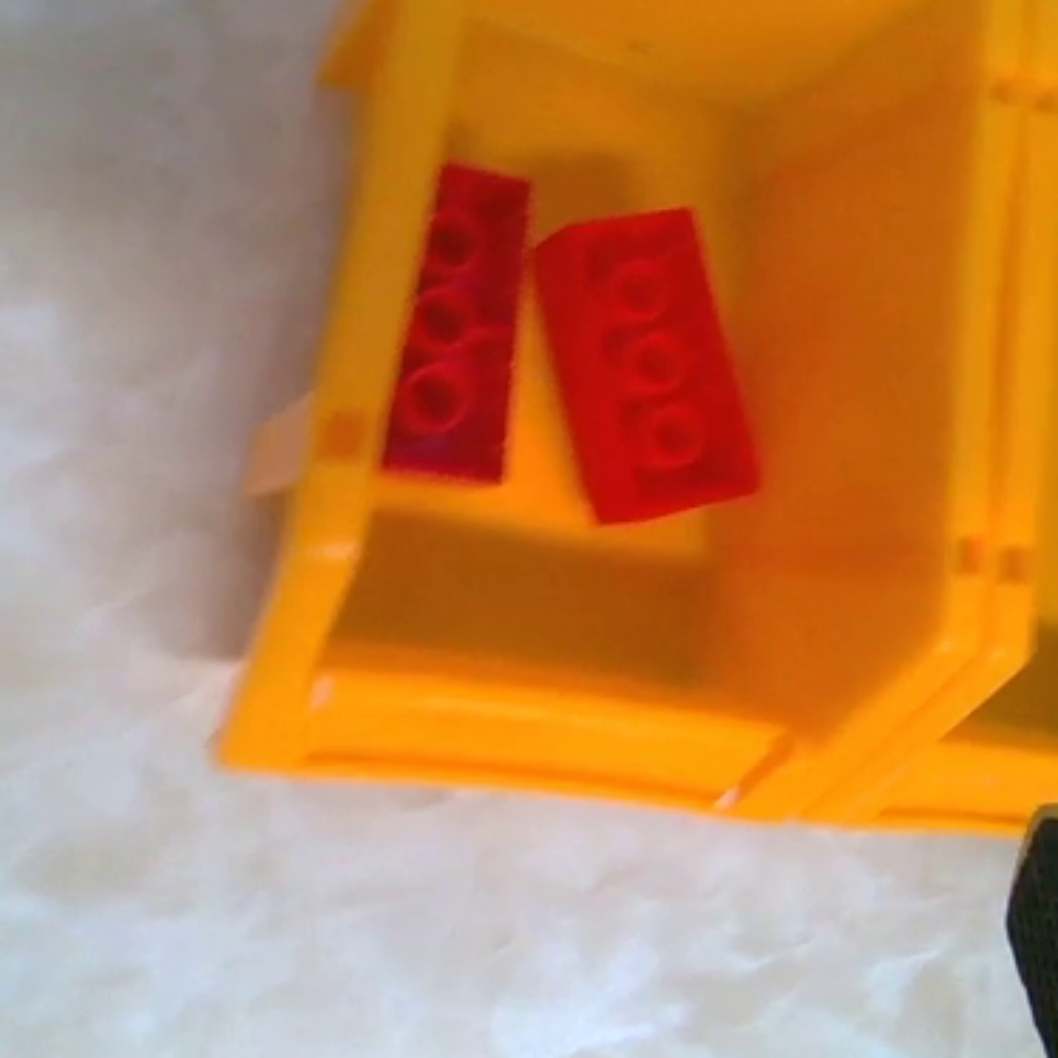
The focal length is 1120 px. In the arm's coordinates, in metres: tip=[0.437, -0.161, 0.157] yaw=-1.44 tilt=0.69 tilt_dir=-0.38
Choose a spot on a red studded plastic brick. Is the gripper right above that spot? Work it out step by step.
Red studded plastic brick: at (650, 392)
Going straight down, the gripper lands at: (229, 722)
Offset right in the image: about 0.091 m
Offset up in the image: about 0.066 m
Image right, in the arm's axes = (cos(yaw), sin(yaw)) = (cos(-1.44), sin(-1.44)) = (0.130, -0.991)
Image up, in the arm's axes = (-sin(yaw), cos(yaw)) = (0.991, 0.130)
Move = offset right * image right + offset up * image up = 0.091 * (0.130, -0.991) + 0.066 * (0.991, 0.130) = (0.077, -0.082) m
Target = tip + move = (0.437, -0.161) + (0.077, -0.082) = (0.514, -0.243) m
Length of the move = sqrt(0.077^2 + (-0.082)^2) = 0.112 m
Lined up (within 0.02 m)? 0.112 >= 0.02, so no
